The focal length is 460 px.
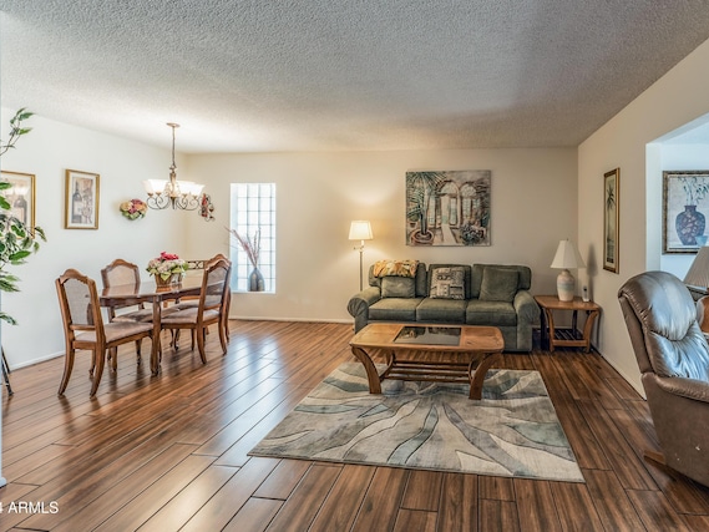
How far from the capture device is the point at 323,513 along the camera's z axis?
82.2 inches

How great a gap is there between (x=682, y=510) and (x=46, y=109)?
5717mm

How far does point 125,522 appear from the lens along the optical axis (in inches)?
80.7

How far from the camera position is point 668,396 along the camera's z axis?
7.56 feet

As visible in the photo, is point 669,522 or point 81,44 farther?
point 81,44

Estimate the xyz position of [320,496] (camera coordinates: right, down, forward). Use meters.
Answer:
(-0.16, 1.13, 2.23)

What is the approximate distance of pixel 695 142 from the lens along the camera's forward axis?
15.4 feet

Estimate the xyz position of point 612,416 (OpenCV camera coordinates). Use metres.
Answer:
(1.81, 1.06, 3.14)

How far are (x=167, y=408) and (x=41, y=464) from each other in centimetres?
91

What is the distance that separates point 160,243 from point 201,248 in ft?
2.30

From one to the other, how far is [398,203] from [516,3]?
164 inches

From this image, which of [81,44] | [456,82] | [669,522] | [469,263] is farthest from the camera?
[469,263]

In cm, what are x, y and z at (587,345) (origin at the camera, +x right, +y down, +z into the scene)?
(254, 87, 490)

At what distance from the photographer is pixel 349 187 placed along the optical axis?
6614 mm

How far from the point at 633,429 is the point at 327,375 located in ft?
7.99

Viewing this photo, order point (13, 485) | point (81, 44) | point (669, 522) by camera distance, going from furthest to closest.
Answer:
point (81, 44)
point (13, 485)
point (669, 522)

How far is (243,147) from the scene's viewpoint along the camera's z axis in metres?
6.40

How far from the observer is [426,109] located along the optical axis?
427 cm

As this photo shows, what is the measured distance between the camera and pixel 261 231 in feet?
23.1

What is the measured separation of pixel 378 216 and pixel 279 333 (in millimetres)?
2139

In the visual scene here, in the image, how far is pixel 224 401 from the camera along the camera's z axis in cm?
356

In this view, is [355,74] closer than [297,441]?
No

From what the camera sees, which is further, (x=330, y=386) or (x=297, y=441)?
(x=330, y=386)
